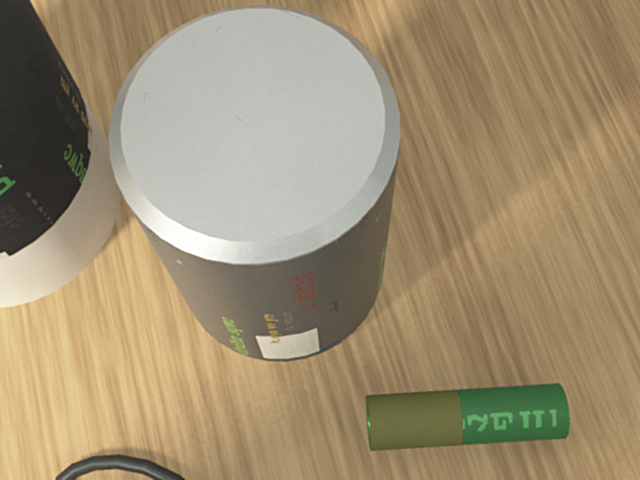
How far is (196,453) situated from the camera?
0.289 meters

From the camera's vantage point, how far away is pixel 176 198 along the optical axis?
20.3cm

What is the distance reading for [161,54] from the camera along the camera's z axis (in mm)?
218

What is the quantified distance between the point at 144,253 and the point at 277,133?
0.125 m

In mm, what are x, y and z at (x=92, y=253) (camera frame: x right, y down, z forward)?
(-84, 5, 313)

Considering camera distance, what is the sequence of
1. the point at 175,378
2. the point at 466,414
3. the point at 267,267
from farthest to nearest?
the point at 175,378, the point at 466,414, the point at 267,267

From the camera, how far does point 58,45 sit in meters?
0.351

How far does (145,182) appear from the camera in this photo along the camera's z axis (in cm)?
20.5

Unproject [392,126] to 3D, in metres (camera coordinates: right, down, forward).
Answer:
(0.018, -0.028, 0.211)

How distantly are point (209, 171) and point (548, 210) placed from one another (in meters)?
0.159

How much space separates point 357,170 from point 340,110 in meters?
0.017

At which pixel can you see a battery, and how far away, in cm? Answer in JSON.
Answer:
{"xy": [467, 416], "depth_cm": 27.3}

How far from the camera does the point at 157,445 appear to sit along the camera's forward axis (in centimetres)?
29.1

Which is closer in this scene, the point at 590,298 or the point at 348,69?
the point at 348,69

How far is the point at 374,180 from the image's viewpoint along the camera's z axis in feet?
0.673

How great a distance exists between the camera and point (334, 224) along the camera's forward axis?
7.94 inches

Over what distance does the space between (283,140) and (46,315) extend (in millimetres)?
145

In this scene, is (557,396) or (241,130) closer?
(241,130)
